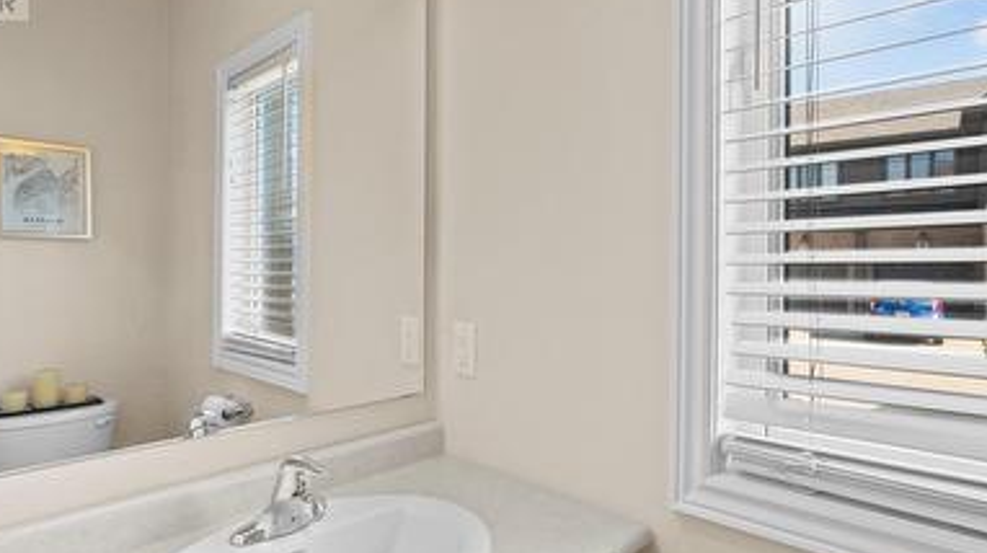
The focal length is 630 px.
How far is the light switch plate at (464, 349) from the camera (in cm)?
142.6
